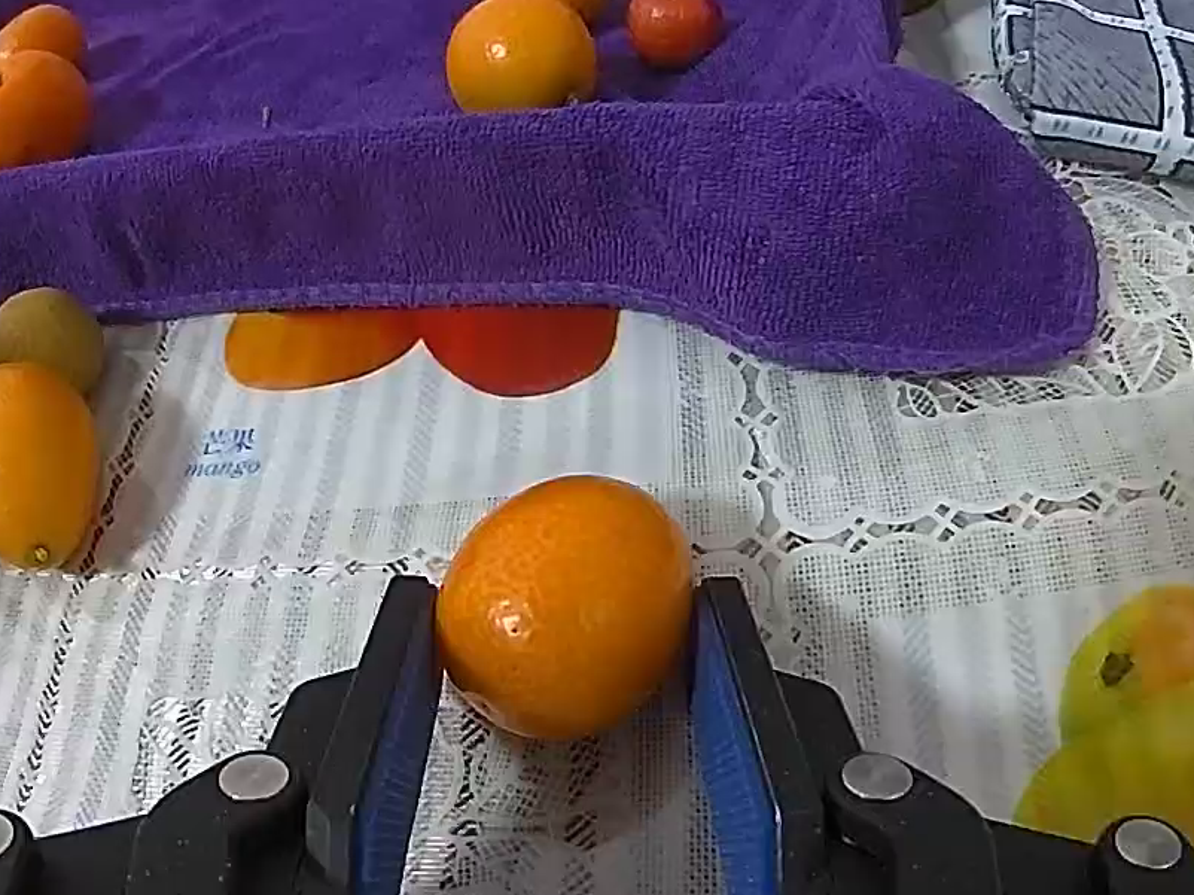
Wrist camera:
How wide does the hand have to open to take the kumquat?
around 2.9 cm
How far into the scene is the kumquat, counting from the camera?
around 9.9 cm
